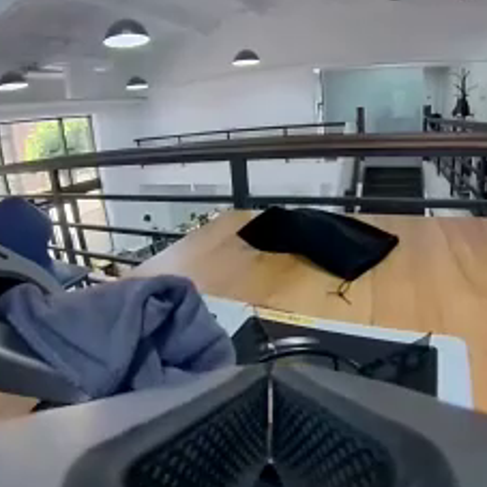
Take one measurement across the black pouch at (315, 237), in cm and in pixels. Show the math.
Physical size ≈ 27.8 cm
Edges: (263, 211), (374, 267)
Size in the image = √((374 − 263)² + (267 − 211)²) = 124 px
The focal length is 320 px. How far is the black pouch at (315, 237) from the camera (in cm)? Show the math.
Depth = focal length × physical size ÷ size in the image = 320 × 27.8 ÷ 124 = 71.7 cm
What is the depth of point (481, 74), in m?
5.008
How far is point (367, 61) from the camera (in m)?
5.497
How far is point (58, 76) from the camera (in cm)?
500.9
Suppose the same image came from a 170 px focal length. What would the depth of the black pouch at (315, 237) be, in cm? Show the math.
Depth = focal length × physical size ÷ size in the image = 170 × 27.8 ÷ 124 = 38.1 cm
